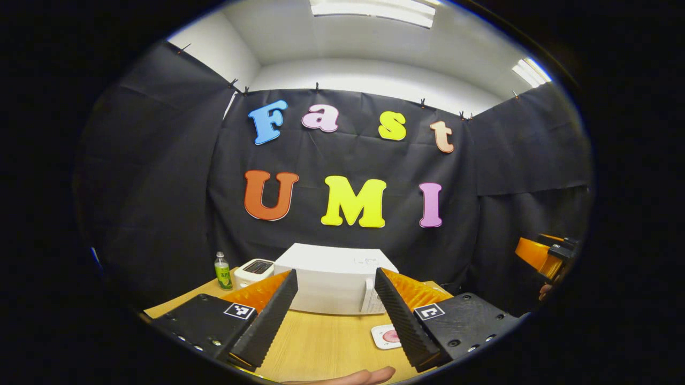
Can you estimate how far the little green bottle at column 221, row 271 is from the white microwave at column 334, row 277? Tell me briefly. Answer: 44.4cm
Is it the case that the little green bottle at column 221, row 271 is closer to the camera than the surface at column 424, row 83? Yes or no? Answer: Yes.
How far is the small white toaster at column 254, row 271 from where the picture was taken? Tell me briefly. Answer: 51.0cm.
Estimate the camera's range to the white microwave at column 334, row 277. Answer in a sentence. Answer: The depth is 45.4cm.
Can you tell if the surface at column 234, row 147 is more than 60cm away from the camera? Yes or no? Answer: Yes.
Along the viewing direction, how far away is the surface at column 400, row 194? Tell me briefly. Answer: 91.1cm.
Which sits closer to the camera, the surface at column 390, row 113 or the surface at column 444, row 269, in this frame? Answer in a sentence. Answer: It's the surface at column 444, row 269.
